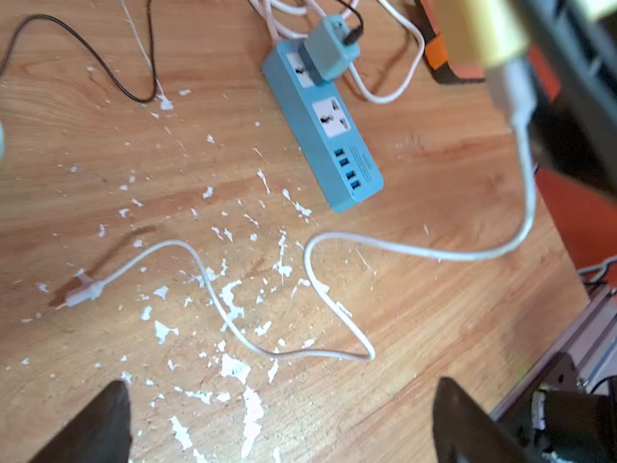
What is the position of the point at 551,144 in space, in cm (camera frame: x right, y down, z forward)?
(8.2, -2.8, 13.0)

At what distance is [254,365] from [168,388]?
61 mm

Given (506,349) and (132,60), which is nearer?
(132,60)

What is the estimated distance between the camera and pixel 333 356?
1.026 ft

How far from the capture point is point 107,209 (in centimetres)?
23.8

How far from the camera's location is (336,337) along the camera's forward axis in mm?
319

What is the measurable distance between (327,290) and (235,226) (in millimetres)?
97

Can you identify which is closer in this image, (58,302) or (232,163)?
(58,302)

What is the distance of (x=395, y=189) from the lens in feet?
1.33

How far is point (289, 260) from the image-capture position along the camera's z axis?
31.0cm

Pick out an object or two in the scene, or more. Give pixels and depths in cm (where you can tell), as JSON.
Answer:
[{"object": "blue power strip", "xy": [339, 141], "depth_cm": 33.4}, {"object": "black cable", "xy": [102, 62]}, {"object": "grey adapter", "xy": [330, 47], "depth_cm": 30.1}]

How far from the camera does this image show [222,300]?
271mm

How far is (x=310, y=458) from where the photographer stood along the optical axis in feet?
0.93

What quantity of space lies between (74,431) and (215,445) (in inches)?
7.62

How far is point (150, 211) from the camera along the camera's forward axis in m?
0.25

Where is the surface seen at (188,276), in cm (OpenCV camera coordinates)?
(-8.8, 2.9, 26.0)

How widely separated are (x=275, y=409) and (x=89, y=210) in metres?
0.18
